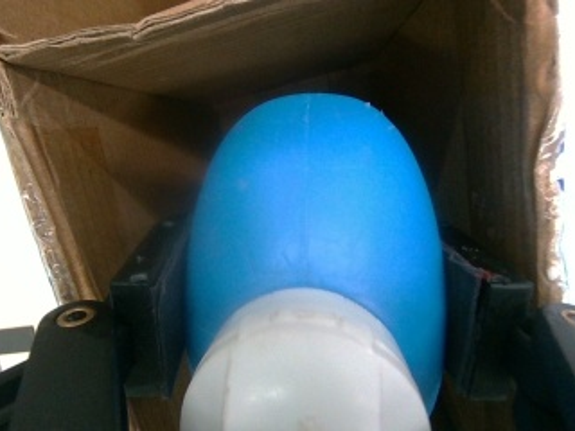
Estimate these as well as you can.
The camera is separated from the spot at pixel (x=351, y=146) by 8 cm.
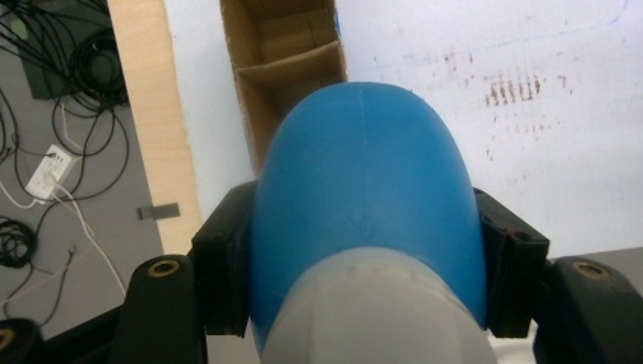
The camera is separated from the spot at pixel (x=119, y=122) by 120 cm.
